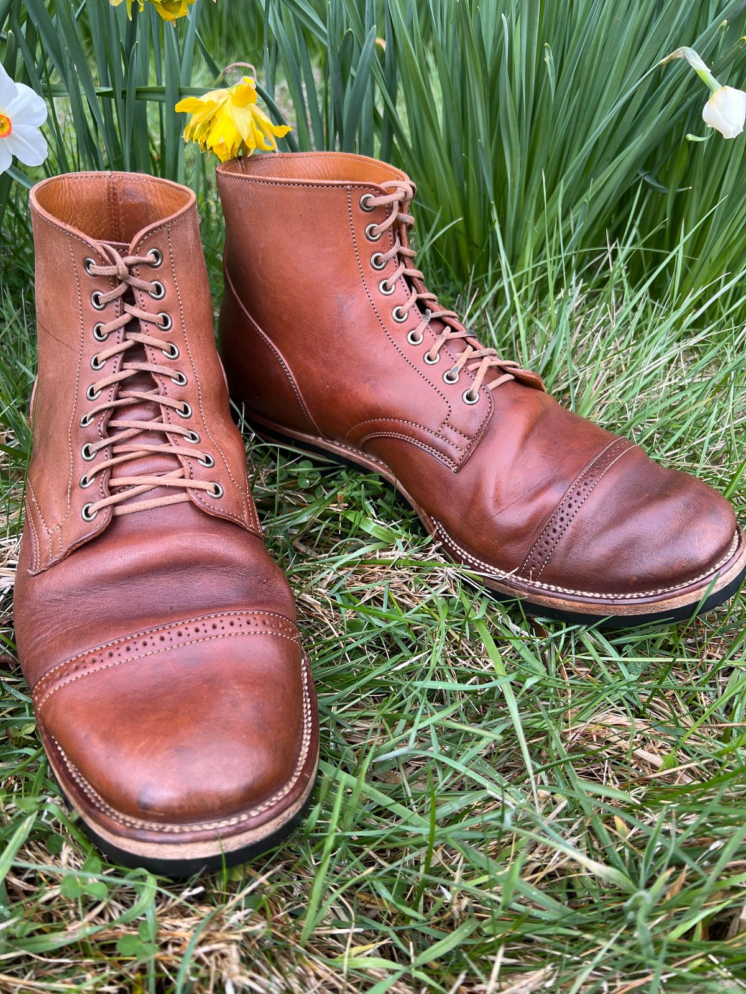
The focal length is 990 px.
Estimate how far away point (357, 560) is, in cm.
45.0
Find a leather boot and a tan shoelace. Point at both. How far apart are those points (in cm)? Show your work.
Leather boot: at (149, 546), depth: about 35.7 cm
Tan shoelace: at (132, 397), depth: about 38.6 cm
Offset in the image plane: about 5.8 cm
Depth offset = 38.6 - 35.7 = 2.9 cm
Straight-line distance = sqrt(offset in the image plane^2 + depth offset^2) = sqrt(5.8^2 + 2.9^2) = 6.5 cm
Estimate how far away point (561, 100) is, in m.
0.526
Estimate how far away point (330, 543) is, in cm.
46.9
